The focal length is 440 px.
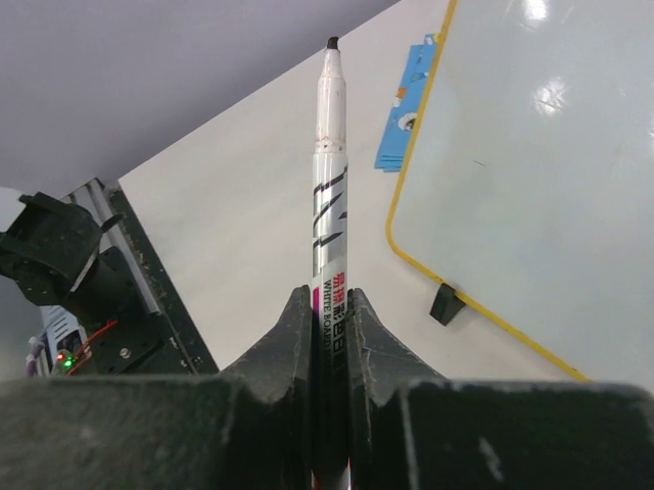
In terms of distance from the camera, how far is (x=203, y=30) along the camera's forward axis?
714mm

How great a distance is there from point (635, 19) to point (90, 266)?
0.498 metres

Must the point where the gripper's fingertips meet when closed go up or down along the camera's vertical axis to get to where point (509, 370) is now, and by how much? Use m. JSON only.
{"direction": "down", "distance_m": 0.080}

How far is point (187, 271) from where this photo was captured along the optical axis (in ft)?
1.725

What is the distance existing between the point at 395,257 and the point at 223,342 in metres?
0.192

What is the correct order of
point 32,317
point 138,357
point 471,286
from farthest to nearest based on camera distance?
point 32,317
point 138,357
point 471,286

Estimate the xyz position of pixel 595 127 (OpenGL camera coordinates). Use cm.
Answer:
(16.5, 7.2, -26.6)

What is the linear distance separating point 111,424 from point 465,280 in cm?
34.6

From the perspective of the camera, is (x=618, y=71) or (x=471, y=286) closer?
(x=618, y=71)

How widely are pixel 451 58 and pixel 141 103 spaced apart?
55.9 centimetres

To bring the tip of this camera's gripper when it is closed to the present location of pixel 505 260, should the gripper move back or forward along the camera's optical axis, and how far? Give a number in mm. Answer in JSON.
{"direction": "forward", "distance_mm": 175}

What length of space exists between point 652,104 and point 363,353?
0.254 meters

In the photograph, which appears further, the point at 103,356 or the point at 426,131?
the point at 103,356

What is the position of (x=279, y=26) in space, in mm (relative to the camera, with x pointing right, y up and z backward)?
(-83, 385, -775)

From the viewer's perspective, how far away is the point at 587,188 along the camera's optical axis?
274mm

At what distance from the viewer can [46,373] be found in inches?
19.14

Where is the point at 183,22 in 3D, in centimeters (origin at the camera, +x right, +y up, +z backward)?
(-22.4, 34.7, -69.3)

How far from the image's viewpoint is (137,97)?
713mm

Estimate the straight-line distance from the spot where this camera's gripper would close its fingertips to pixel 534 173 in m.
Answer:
0.215

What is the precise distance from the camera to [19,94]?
62.9 cm

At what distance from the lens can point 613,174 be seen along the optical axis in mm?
261

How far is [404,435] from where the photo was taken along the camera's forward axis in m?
0.031

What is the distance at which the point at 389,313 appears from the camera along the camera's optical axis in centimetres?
40.1

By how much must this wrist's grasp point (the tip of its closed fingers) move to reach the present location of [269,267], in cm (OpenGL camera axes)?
(-6.5, -0.8, -33.8)

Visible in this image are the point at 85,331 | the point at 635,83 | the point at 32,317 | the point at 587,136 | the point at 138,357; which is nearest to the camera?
the point at 635,83

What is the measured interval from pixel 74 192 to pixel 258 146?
33.1 cm

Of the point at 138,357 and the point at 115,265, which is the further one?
the point at 115,265
